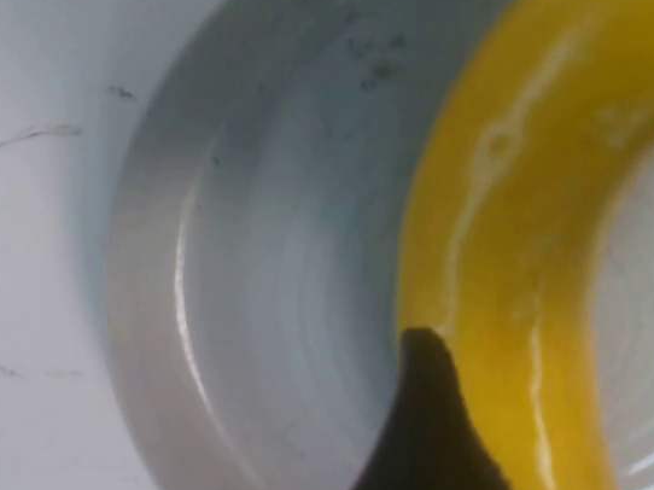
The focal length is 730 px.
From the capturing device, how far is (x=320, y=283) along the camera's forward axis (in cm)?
17.3

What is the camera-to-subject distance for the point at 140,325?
7.23 inches

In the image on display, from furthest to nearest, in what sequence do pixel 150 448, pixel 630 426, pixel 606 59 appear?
pixel 150 448, pixel 630 426, pixel 606 59

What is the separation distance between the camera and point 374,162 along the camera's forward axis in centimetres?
16.1

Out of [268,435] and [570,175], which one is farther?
[268,435]

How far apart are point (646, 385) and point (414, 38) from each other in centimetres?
9.3

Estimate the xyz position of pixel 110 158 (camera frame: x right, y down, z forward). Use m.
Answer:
(-0.051, -0.020, 0.171)

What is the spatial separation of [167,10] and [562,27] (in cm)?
8.1

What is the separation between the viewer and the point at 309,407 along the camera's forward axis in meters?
0.184

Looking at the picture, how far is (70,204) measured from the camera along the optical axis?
177mm

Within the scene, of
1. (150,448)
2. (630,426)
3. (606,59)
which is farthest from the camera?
(150,448)

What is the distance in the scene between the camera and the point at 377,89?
15.6 centimetres

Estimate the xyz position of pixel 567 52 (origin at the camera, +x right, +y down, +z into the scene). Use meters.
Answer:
(0.044, -0.036, 0.137)

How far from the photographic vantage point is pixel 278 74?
0.158 metres

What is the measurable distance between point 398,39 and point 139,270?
83 millimetres

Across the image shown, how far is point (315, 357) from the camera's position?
0.589 feet

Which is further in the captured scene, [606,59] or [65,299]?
[65,299]

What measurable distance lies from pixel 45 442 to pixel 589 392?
0.142m

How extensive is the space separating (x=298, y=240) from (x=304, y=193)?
0.038 ft

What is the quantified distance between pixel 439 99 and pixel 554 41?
26mm

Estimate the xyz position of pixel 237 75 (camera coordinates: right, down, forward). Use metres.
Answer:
(-0.020, -0.037, 0.160)

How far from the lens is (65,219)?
179 millimetres

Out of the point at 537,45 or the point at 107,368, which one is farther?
the point at 107,368
